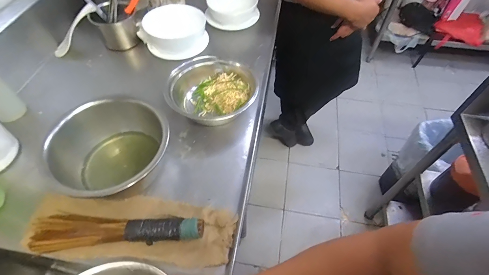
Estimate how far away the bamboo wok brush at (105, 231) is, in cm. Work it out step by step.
Opposite edges: (29, 237), (204, 222)
Physical size across the line of sight ≈ 32.4 cm
Apparent size = sqrt((204 - 29)^2 + (237 - 222)^2) = 176 px
Focal length ≈ 270 px
Distance from the camera = focal length * physical size / apparent size = 270 * 32.4 / 176 = 49.7 cm
